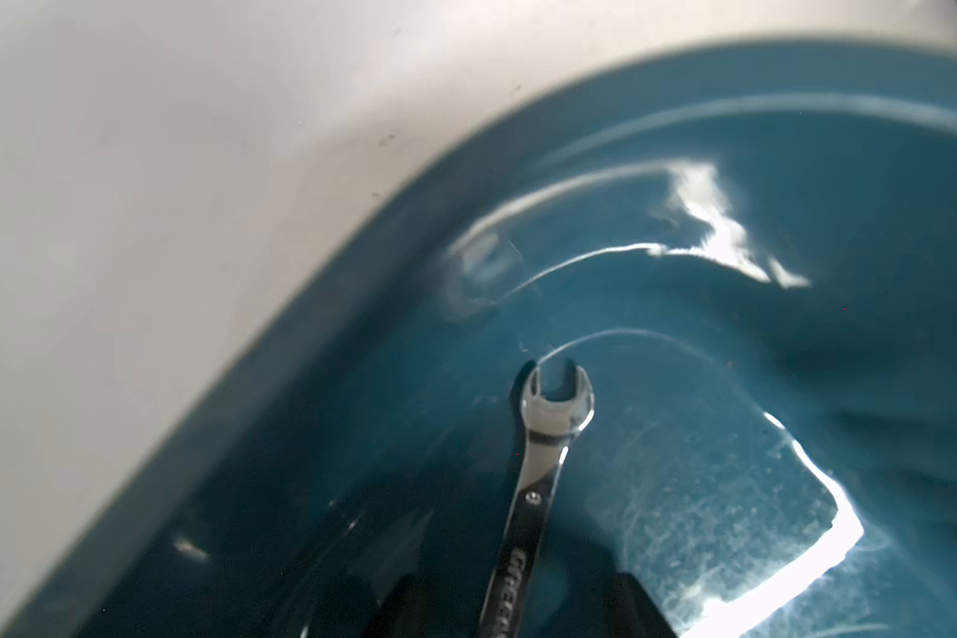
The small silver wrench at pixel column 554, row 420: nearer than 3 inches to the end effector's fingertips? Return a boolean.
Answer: true
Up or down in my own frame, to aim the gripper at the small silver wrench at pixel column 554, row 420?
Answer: up
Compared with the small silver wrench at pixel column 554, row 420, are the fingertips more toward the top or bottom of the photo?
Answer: bottom
